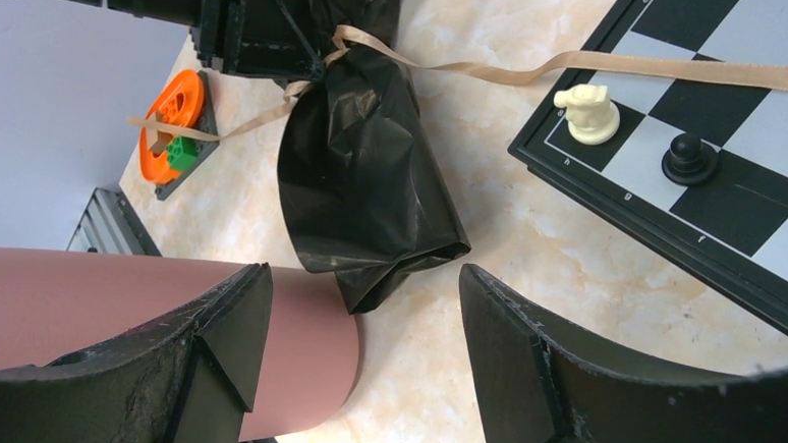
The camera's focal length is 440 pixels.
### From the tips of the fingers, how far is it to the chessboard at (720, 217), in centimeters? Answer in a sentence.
The distance separating the chessboard from the fingertips is 16.2 centimeters.

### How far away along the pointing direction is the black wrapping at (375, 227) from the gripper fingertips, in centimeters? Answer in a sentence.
Only counting the approach direction, the black wrapping at (375, 227) is forward of the fingertip plane by 8.8 centimeters.

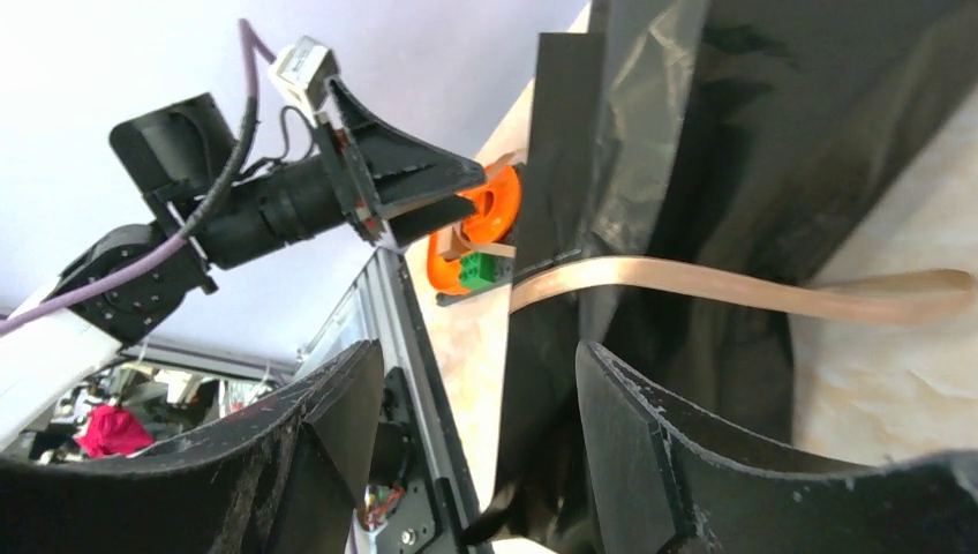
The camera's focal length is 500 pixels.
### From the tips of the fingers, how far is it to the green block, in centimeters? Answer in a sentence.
The distance separating the green block from the fingertips is 33.6 centimeters.

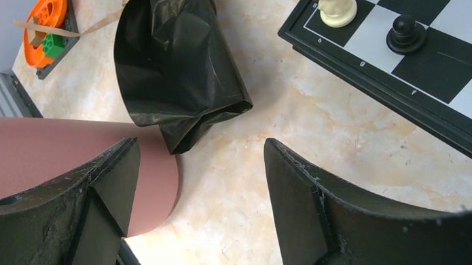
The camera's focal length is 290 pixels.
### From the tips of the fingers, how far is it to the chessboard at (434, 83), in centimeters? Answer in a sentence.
The distance separating the chessboard from the fingertips is 14.7 centimeters.

